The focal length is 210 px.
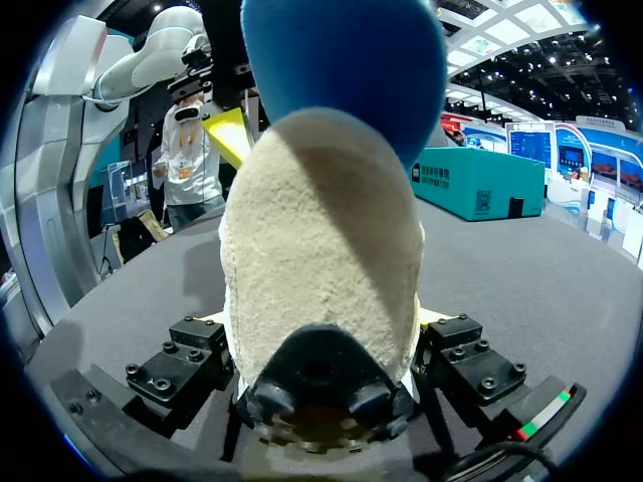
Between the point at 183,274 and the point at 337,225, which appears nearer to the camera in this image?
the point at 337,225

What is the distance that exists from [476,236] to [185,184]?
1359 mm

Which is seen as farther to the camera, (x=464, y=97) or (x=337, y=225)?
(x=464, y=97)

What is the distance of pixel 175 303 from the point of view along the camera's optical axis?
16.4 cm

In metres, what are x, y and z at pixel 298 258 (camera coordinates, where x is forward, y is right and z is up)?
(0.055, -0.007, -0.007)

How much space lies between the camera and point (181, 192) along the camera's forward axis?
41.06 inches

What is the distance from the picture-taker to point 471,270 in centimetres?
19.1

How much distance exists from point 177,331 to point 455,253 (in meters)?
0.28

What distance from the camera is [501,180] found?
31.0 centimetres

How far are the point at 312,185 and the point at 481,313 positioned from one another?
168 mm

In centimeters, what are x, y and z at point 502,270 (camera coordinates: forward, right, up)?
(17.6, 19.9, -4.4)

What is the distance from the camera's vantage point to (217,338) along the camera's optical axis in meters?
0.07

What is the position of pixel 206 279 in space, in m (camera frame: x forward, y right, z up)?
(0.210, -0.136, -0.055)

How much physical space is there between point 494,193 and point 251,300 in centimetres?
45.1

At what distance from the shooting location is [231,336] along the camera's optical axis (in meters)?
0.06

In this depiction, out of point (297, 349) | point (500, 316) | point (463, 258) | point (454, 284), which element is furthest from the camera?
point (463, 258)

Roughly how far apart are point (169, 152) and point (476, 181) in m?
1.46

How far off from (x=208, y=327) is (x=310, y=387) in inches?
1.98

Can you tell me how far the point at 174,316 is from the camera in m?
0.15

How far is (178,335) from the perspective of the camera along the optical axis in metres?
0.06

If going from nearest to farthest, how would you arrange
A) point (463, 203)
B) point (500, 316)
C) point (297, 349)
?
point (297, 349) → point (500, 316) → point (463, 203)

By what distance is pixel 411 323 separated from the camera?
0.06 m

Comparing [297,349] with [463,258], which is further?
[463,258]
